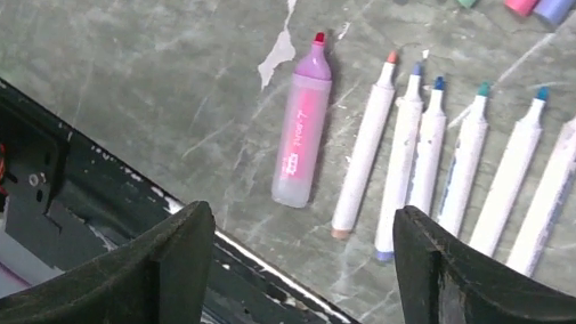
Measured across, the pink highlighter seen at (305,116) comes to 23mm.
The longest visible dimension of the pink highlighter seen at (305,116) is 103mm.
